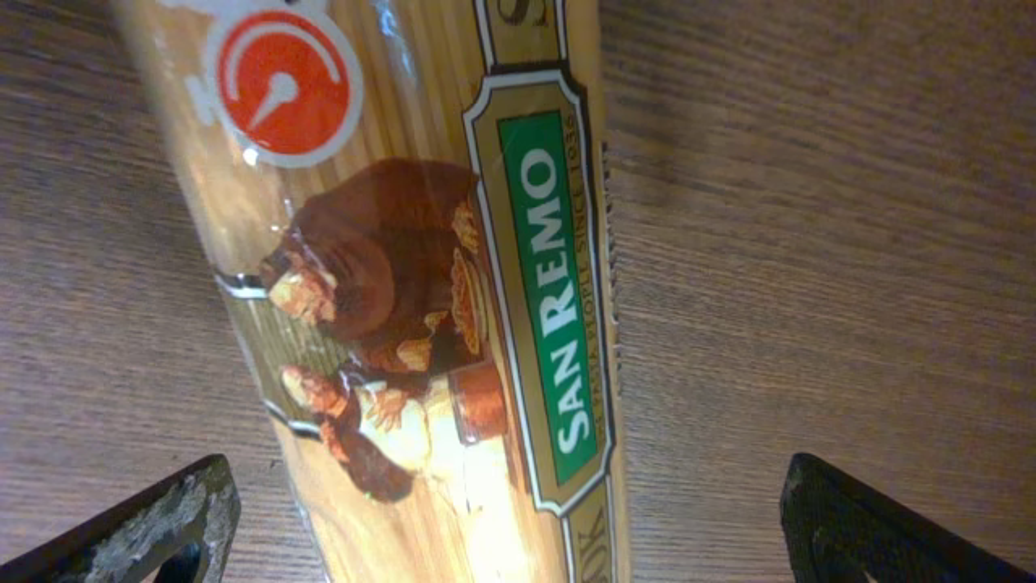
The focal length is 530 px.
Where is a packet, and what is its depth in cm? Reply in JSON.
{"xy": [382, 123], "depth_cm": 7.2}
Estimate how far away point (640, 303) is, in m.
0.138
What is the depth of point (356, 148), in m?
0.072
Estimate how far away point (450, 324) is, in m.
0.082
